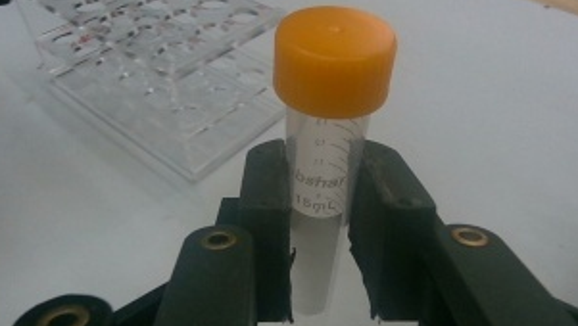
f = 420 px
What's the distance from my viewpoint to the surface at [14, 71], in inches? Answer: 12.1 inches
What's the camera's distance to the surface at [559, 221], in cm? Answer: 22.3 centimetres
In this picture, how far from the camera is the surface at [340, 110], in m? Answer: 0.066 metres
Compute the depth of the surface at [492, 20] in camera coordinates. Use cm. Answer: 37.6 centimetres
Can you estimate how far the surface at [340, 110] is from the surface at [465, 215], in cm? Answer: 18.5 centimetres
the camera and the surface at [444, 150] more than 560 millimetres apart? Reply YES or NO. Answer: NO
